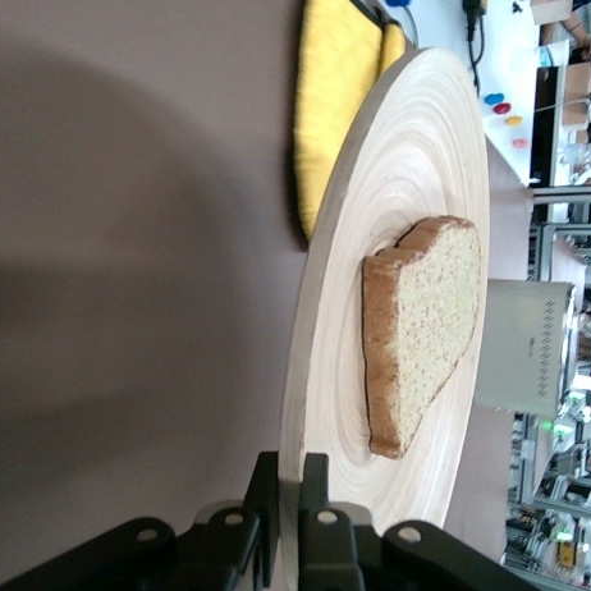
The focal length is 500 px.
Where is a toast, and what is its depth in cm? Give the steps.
Position in the image: (421, 333)
Edges: (421, 220), (421, 420)
Apparent span = 420 - 220 = 200 px
Real span ≈ 10.6 cm
Depth = focal length · real span / apparent span = 500 · 10.6 / 200 = 26.5 cm
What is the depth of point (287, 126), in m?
0.41
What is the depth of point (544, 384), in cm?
86.7
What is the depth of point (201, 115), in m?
0.33
